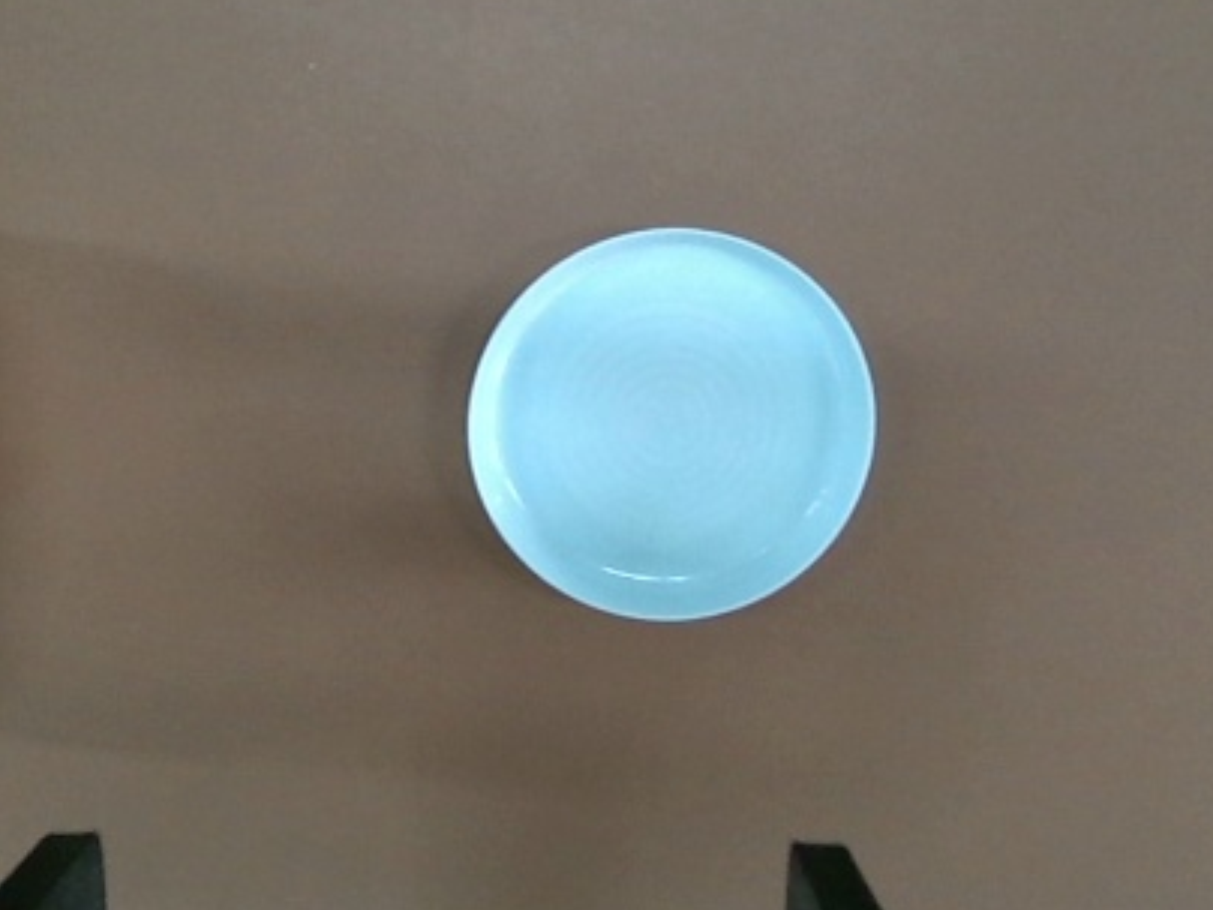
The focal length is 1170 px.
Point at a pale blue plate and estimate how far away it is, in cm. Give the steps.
Location: (668, 418)
Opposite edges: (469, 424), (872, 424)
Size in pixels = 872 − 469 = 403 px
Physical size ≈ 18.2 cm
Distance from the camera = focal length × physical size / size in pixels = 1170 × 18.2 / 403 = 52.8 cm
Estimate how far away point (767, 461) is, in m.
0.54
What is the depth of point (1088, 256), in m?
0.52
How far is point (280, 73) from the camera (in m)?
0.51
